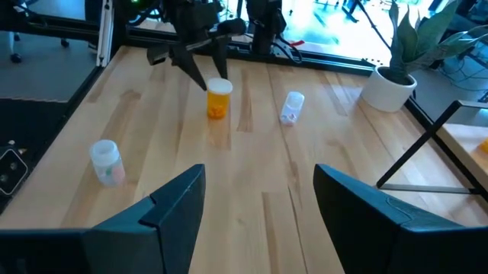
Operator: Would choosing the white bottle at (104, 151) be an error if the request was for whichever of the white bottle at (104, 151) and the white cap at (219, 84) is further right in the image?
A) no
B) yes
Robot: B) yes
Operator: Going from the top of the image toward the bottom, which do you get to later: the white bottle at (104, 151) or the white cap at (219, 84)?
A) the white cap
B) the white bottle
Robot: B) the white bottle
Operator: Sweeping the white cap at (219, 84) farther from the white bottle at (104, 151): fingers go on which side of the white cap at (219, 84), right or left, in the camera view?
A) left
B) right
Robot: A) left
